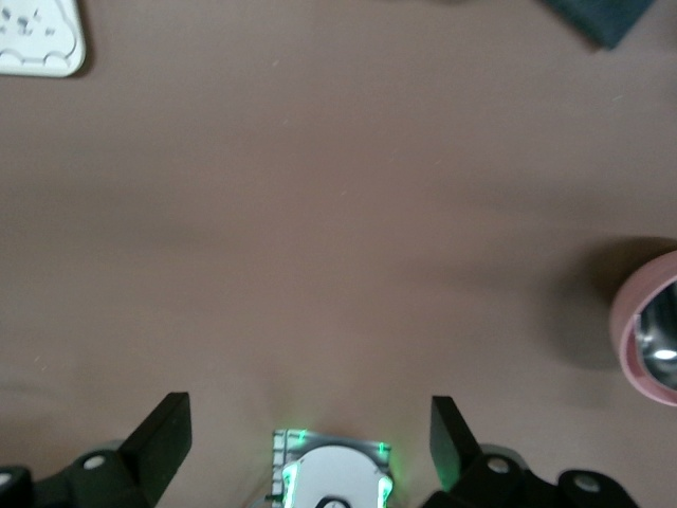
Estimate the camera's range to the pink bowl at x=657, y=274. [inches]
17.0in

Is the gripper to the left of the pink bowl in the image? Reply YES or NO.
YES

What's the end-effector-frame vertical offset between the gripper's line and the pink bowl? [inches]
0.3in up

